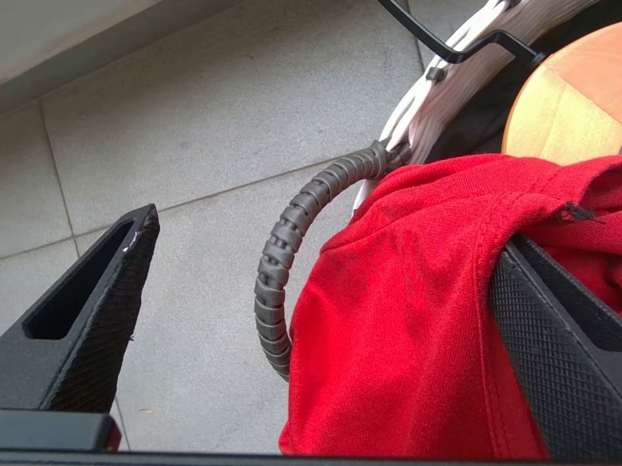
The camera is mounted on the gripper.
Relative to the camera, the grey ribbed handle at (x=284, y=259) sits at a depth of 171 millimeters.
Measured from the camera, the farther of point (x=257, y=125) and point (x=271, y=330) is point (x=257, y=125).
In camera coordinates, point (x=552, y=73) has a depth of 190 millimeters.
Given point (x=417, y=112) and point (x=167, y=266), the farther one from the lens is point (x=167, y=266).
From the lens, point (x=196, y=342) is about 646 millimeters away.
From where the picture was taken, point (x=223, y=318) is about 629 millimeters away.
